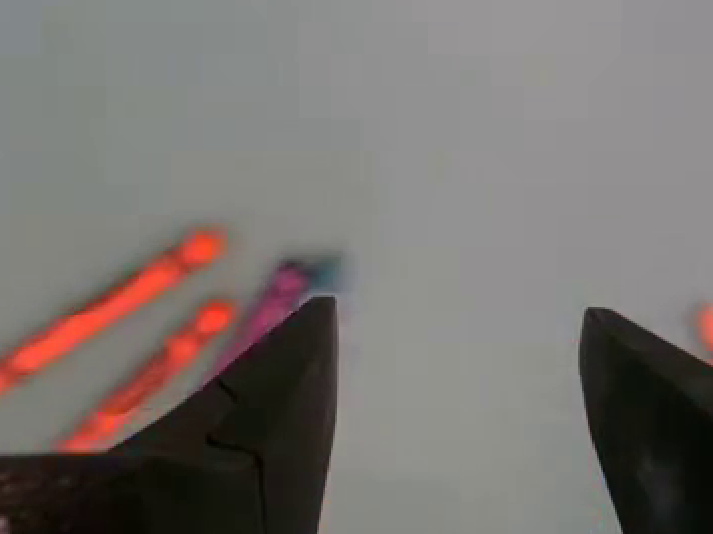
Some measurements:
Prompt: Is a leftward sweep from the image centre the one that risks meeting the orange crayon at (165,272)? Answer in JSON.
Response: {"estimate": "yes"}

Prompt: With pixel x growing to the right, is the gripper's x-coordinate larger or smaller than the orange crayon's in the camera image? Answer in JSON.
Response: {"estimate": "larger"}

